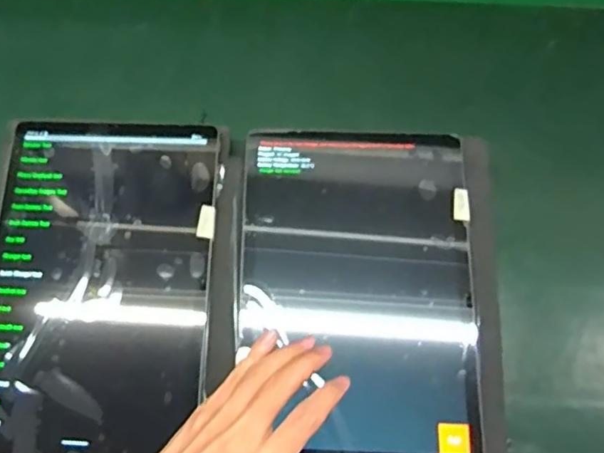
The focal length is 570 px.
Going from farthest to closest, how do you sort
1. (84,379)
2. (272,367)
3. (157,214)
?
(157,214), (84,379), (272,367)

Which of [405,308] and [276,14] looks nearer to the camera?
[405,308]

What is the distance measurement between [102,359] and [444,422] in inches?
9.41

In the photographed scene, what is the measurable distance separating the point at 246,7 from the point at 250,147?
0.161 metres

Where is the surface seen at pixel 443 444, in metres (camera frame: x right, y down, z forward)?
(0.093, 0.146, 0.389)

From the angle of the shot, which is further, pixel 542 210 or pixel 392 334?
pixel 542 210

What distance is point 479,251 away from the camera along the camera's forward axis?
0.435 meters

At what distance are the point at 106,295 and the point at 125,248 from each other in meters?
0.038

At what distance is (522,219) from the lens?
1.544 ft

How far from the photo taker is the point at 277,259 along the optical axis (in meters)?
0.422

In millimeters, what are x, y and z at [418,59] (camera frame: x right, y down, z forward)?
(101, -147, 520)

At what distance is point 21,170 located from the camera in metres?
0.430

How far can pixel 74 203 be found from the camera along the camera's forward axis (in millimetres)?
424

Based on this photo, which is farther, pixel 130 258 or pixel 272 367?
pixel 130 258

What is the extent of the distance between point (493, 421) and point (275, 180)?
0.229m

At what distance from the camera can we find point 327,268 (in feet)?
1.392

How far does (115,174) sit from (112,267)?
0.243 feet

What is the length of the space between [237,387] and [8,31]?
1.259 feet

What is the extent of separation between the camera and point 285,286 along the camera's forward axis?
41.6cm

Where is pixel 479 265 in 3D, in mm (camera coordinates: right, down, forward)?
(128, 29, 432)

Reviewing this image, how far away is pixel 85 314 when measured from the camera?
39.8 cm

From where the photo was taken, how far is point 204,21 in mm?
519

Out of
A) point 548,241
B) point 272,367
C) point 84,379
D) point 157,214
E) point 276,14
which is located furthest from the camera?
point 276,14
